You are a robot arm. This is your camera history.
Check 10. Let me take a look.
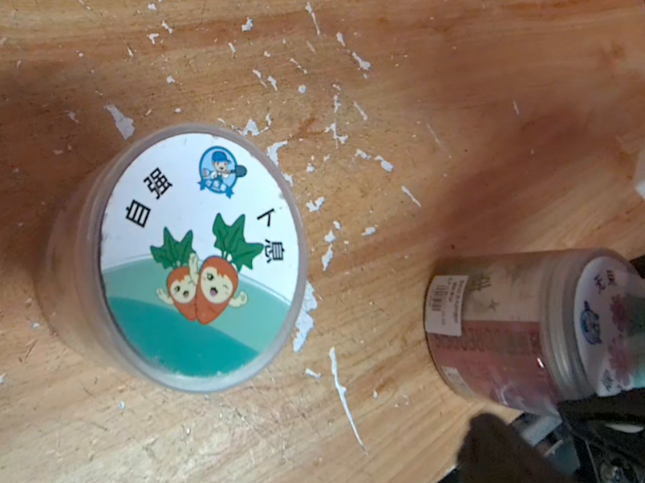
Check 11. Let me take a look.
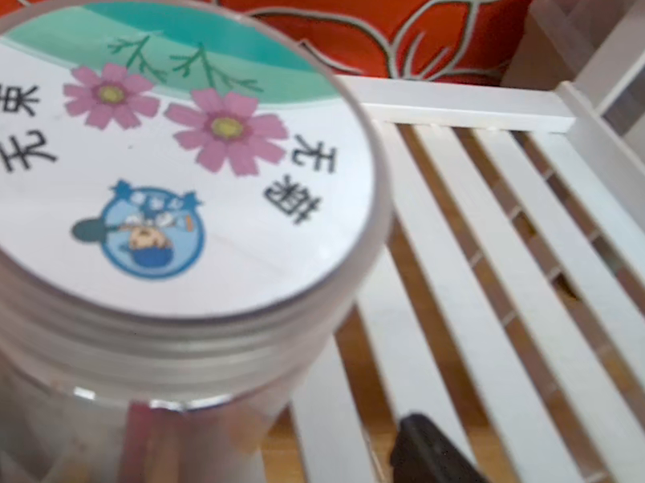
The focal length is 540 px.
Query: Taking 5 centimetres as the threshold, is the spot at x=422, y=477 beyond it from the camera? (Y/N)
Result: Y
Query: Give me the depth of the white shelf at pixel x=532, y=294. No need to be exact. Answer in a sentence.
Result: The white shelf at pixel x=532, y=294 lies at roughly 23 centimetres from the camera.
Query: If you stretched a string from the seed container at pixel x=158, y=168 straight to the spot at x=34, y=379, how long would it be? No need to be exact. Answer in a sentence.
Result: From the seed container at pixel x=158, y=168 to the spot at x=34, y=379 it is 4 centimetres.
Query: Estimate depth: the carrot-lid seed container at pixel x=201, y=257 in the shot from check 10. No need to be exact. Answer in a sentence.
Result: The depth of the carrot-lid seed container at pixel x=201, y=257 in the shot from check 10 is 18 centimetres.
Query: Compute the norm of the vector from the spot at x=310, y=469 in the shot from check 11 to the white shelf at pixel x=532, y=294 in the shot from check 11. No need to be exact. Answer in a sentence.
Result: The estimated distance from the white shelf at pixel x=532, y=294 in the shot from check 11 to the spot at x=310, y=469 in the shot from check 11 is 11 centimetres.
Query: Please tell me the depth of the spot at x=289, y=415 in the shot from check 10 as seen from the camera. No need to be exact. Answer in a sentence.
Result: The camera depth at the spot at x=289, y=415 in the shot from check 10 is 30 centimetres.
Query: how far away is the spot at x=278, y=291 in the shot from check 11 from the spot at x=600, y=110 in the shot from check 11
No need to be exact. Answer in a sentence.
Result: The estimated distance from the spot at x=278, y=291 in the shot from check 11 to the spot at x=600, y=110 in the shot from check 11 is 27 centimetres.
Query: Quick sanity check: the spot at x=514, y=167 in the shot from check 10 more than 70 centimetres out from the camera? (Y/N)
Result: N
